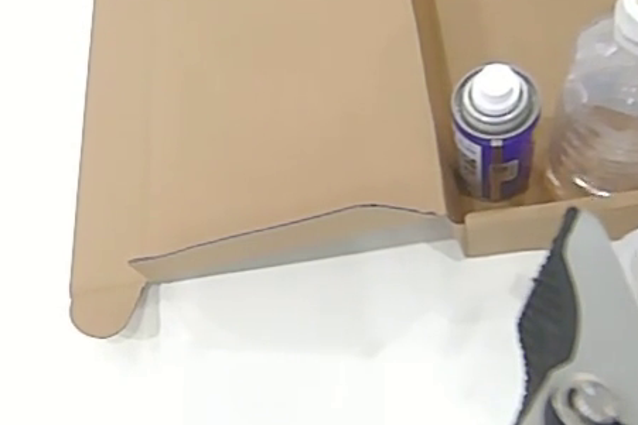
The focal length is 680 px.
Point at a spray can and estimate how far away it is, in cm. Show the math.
Location: (494, 132)
Opposite edges: (453, 133), (535, 133)
Apparent size = 535 − 453 = 82 px
Real size ≈ 4.2 cm
Distance from the camera = focal length × real size ÷ apparent size = 680 × 4.2 ÷ 82 = 34.8 cm
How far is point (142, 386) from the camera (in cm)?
45.0
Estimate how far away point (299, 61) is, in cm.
45.5
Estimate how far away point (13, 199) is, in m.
0.54
